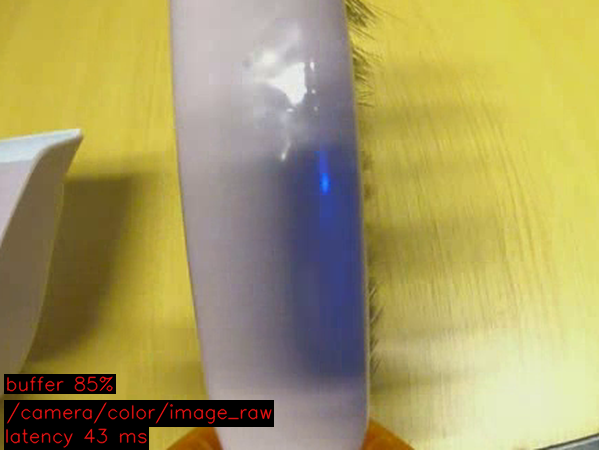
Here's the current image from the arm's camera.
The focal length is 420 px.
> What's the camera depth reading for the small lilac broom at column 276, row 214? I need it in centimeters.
~8.4 centimetres
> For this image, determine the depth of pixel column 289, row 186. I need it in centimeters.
~8.4 centimetres
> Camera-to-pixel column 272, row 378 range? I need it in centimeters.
~8.7 centimetres
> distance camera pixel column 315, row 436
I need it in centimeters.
~8.9 centimetres
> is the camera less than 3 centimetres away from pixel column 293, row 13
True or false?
false
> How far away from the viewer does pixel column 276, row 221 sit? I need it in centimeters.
~8.5 centimetres
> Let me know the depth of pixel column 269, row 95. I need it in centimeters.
~8.2 centimetres
